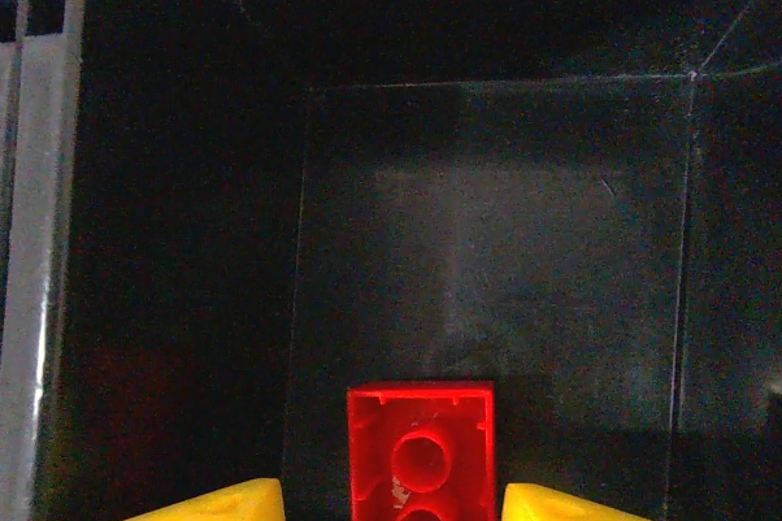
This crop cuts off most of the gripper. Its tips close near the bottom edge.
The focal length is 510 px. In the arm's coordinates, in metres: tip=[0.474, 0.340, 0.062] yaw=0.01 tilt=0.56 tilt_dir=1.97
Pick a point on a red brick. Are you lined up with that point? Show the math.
Red brick: at (424, 507)
Going straight down, the gripper lands at: (413, 484)
Gap right in the image ≈ 0.002 m
Gap up in the image ≈ -0.004 m
Image right, in the arm's axes = (cos(yaw), sin(yaw)) = (cos(0.01), sin(0.01)) = (1.000, 0.010)
Image up, in the arm's axes = (-sin(yaw), cos(yaw)) = (-0.010, 1.000)
Move = gap right × image right + gap up × image up = 0.002 × (1.000, 0.010) + (-0.004) × (-0.010, 1.000) = (0.002, -0.004) m
New position = tip + move = (0.474, 0.340) + (0.002, -0.004) = (0.476, 0.336) m
Length of the move = √(0.002² + (-0.004)²) = 0.004 m
Lined up (within 0.02 m)? 0.004 < 0.02, so yes
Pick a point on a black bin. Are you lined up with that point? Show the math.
Black bin: at (495, 255)
Going straight down, the gripper lands at: (413, 484)
Gap right in the image ≈ 0.017 m
Gap up in the image ≈ 0.053 m
Image right, in the arm's axes = (cos(yaw), sin(yaw)) = (cos(0.01), sin(0.01)) = (1.000, 0.010)
Image up, in the arm's axes = (-sin(yaw), cos(yaw)) = (-0.010, 1.000)
Move = gap right × image right + gap up × image up = 0.017 × (1.000, 0.010) + 0.053 × (-0.010, 1.000) = (0.016, 0.053) m
New position = tip + move = (0.474, 0.340) + (0.016, 0.053) = (0.490, 0.393) m
Length of the move = √(0.016² + 0.053²) = 0.055 m
Lined up (within 0.02 m)? 0.055 ≥ 0.02, so no
